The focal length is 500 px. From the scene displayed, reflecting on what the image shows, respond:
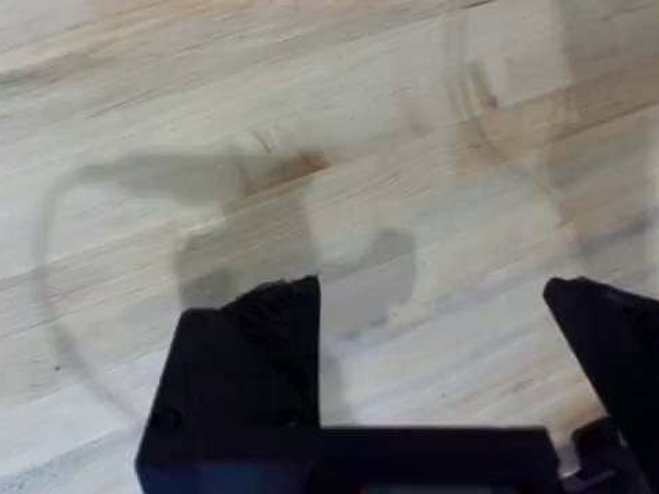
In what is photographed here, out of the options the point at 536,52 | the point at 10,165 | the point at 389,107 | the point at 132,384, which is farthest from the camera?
the point at 536,52

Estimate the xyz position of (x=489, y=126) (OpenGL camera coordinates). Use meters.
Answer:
(0.142, 0.107, -0.448)

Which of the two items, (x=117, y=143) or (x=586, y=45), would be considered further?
(x=586, y=45)

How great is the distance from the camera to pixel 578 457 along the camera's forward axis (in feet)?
1.599

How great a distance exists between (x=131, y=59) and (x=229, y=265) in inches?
6.75

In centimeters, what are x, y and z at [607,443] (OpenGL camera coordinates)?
(26.2, -18.6, -47.4)

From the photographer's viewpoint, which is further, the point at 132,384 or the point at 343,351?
the point at 343,351

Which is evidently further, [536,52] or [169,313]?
[536,52]

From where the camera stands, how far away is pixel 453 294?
17.69 inches

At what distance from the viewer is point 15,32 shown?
352 millimetres

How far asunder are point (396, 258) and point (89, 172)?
0.831 feet

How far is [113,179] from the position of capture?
1.227 feet

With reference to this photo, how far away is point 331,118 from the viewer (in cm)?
41.2

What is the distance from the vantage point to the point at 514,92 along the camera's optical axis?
45.2cm

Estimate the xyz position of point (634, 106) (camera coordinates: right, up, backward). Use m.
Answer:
(0.291, 0.134, -0.484)

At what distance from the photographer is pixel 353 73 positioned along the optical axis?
41.5 centimetres

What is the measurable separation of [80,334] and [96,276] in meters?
0.046

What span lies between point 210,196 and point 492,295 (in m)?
0.265

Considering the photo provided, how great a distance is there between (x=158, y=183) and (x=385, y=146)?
18.7 cm

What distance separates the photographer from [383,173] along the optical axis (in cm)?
42.6

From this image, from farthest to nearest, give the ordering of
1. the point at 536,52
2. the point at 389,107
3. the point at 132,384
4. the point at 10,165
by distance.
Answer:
the point at 536,52, the point at 389,107, the point at 132,384, the point at 10,165

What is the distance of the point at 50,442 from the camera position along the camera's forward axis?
1.228ft

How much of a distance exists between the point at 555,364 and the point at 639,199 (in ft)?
0.590
